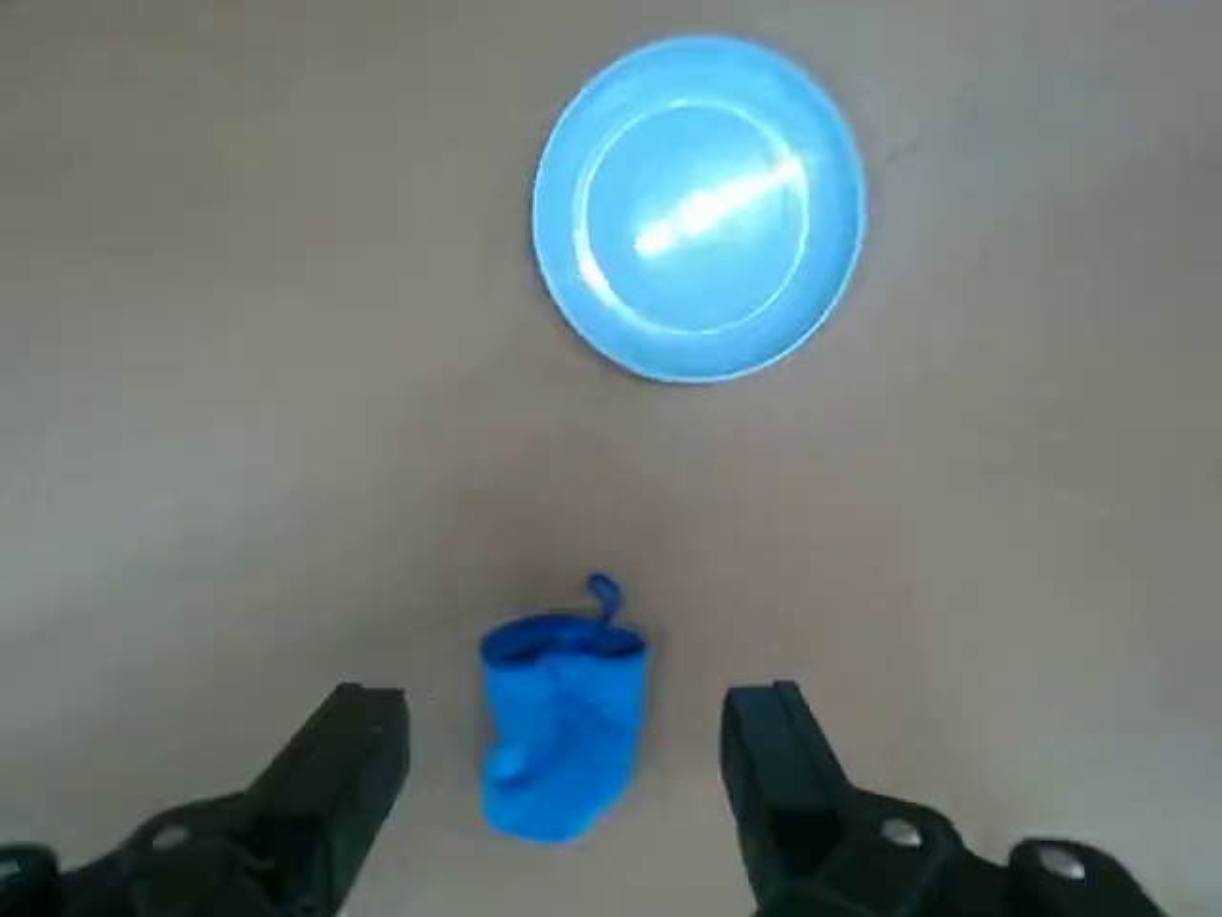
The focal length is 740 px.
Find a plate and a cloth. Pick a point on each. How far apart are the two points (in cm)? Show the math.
Plate: pixel (695, 209), depth ≈ 45.2 cm
Cloth: pixel (560, 723), depth ≈ 49.6 cm
Offset in the image plane ≈ 34.2 cm
Depth offset = 49.6 - 45.2 = 4.4 cm
Straight-line distance = √(offset in the image plane² + depth offset²) = √(34.2² + 4.4²) = 34.5 cm
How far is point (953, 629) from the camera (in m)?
0.521
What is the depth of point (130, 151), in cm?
45.1
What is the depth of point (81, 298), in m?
0.470
